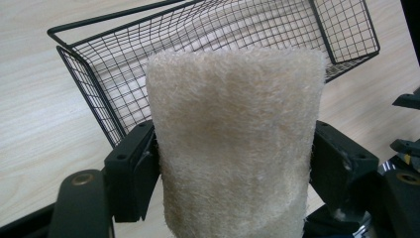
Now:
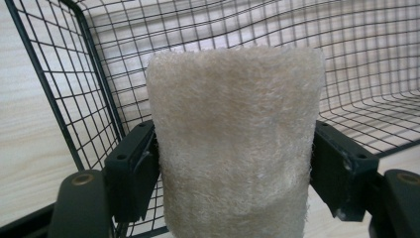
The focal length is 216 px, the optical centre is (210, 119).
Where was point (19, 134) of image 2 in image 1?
[56, 149]
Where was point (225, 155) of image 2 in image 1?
moved
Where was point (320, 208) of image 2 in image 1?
hidden
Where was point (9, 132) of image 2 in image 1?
[50, 149]
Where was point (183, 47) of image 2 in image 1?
hidden
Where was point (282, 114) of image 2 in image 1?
moved
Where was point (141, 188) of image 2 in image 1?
on the gripper
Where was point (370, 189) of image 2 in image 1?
on the gripper
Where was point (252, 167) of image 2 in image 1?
moved
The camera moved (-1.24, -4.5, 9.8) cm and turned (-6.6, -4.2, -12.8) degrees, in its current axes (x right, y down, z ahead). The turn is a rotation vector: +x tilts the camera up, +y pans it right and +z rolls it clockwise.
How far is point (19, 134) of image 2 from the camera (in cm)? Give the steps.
In image 1: (56, 149)
Lens distortion: small
Without the rotation = (56, 149) rotated by (6.6, 4.2, 12.8) degrees = (79, 92)
Shift in x = 79 - 19 = 60 px
Pixels from centre = 79 - 210 = -131 px
Depth = (focal length · move right - pixels from centre · move ahead) / shift = (216 · (-1.24) - (-131) · 9.8) / 60 = (-267.84 - (-1283.8)) / 60 = 1015.96 / 60 = 16.9 cm
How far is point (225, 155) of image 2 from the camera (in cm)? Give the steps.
In image 1: it moved, so can't triangulate
Depth ≈ 6.9 cm
